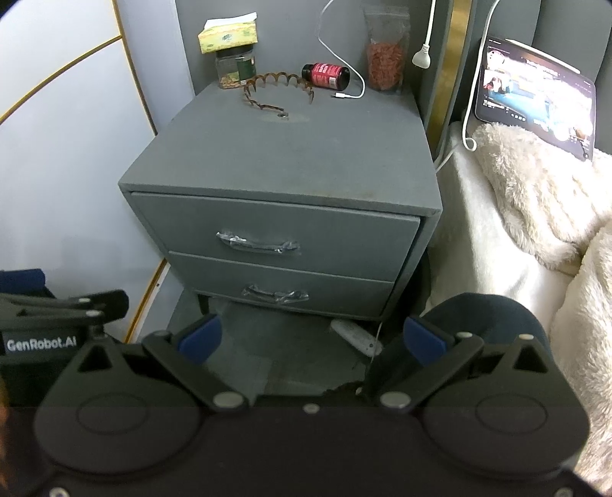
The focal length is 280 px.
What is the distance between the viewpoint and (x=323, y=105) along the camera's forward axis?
0.47 meters

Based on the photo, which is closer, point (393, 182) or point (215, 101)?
point (393, 182)

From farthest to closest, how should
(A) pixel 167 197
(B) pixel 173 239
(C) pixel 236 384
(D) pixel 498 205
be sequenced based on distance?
(C) pixel 236 384
(B) pixel 173 239
(A) pixel 167 197
(D) pixel 498 205

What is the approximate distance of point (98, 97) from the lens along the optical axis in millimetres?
376

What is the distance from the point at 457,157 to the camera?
0.41m

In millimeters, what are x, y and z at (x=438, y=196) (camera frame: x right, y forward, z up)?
(158, 328, 68)

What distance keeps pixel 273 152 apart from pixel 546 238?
395 mm

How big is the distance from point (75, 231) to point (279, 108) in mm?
451

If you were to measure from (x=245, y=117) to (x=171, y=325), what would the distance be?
0.60 metres

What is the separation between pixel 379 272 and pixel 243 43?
52.0 centimetres

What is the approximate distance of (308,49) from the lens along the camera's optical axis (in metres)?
0.53

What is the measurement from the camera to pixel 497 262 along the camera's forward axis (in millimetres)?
298

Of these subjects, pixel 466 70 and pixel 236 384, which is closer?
pixel 466 70

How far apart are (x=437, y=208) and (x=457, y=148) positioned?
19.3 centimetres

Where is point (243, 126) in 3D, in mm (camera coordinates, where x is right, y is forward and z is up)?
(-115, 437, 208)

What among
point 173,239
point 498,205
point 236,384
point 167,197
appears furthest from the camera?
point 236,384

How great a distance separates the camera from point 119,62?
0.39 metres

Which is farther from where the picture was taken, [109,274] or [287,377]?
[287,377]

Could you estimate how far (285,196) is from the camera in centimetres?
34.4

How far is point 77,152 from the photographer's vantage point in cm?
37.1

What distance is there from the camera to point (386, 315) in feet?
1.95

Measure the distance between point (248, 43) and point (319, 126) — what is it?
268 mm

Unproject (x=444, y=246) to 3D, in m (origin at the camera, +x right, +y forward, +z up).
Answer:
(0.215, 0.430, 0.007)
